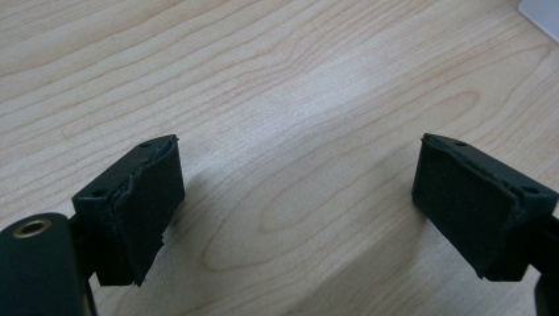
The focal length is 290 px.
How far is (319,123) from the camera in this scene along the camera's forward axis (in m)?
0.11

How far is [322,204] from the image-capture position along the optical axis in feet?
0.32

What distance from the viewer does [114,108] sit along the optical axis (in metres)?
0.11

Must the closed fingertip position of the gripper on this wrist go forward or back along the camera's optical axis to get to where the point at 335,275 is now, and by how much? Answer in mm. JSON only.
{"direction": "back", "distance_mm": 22}

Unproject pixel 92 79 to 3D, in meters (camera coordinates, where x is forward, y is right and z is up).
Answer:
(0.119, -0.078, 0.033)

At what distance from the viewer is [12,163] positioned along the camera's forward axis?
0.338ft

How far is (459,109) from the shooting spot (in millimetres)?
115

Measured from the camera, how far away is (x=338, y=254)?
9.2 cm

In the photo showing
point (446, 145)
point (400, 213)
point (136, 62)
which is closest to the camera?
point (446, 145)

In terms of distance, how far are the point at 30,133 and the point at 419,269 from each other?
0.15m

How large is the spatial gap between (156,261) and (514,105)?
14.9 cm

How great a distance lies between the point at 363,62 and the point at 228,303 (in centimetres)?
10.7

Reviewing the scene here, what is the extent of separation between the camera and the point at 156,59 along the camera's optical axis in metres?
0.12

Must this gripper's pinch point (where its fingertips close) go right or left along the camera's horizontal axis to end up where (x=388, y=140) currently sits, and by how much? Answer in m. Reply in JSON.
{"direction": "right", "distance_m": 0.032}

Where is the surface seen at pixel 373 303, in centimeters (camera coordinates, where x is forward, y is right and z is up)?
(8.6, 2.9, -4.4)

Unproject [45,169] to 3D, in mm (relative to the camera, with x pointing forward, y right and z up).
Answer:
(102, -85, -4)

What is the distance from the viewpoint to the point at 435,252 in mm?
93

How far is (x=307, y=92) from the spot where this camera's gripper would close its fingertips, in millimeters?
29

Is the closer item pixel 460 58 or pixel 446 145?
pixel 446 145

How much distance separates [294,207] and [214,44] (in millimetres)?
82

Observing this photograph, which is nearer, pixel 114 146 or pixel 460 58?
pixel 114 146

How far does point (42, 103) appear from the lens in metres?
0.11

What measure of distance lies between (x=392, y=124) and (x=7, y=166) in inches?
5.66

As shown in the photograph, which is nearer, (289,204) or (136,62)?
(289,204)

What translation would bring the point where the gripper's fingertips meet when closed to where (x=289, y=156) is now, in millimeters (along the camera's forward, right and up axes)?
(-6, -6, 3)

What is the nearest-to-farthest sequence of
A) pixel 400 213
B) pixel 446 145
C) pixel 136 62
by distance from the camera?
pixel 446 145 → pixel 400 213 → pixel 136 62

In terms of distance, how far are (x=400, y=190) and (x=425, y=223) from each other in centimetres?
1.3
